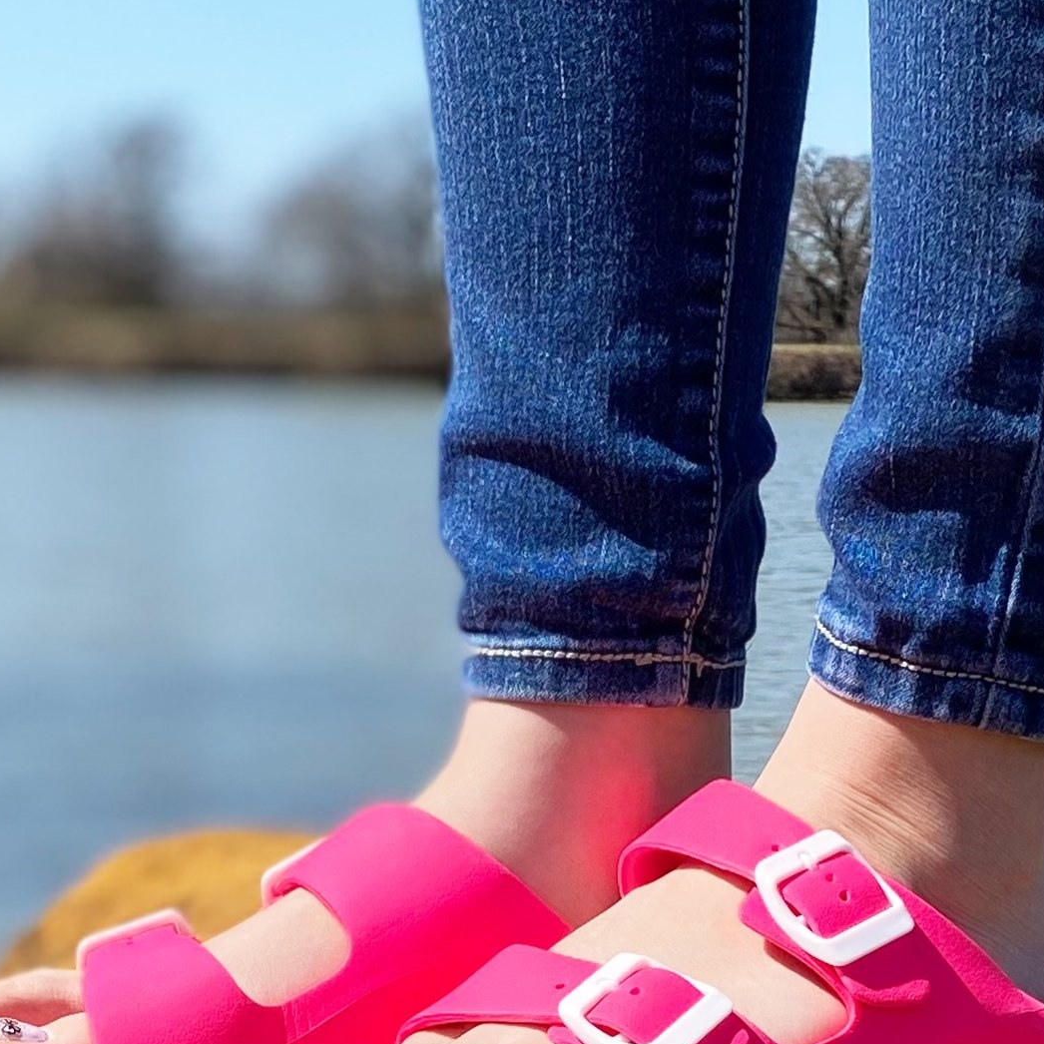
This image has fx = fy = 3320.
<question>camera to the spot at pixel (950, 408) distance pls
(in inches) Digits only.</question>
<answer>36.3</answer>
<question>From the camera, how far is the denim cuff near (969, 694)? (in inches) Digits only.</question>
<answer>37.2</answer>
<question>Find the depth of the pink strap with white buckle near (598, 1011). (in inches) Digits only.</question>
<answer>36.3</answer>
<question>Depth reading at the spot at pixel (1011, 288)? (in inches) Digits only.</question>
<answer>36.1</answer>
